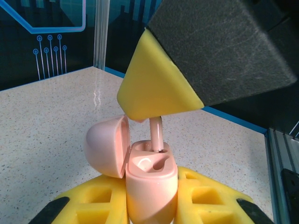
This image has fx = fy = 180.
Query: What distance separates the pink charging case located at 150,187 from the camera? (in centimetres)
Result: about 6.1cm
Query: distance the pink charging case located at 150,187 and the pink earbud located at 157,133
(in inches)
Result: about 1.1in
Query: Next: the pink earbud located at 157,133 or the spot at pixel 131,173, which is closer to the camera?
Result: the spot at pixel 131,173
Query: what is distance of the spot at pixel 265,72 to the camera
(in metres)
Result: about 0.061m
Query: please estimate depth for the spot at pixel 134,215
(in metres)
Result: about 0.066m
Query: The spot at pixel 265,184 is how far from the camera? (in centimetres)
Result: about 38.8cm
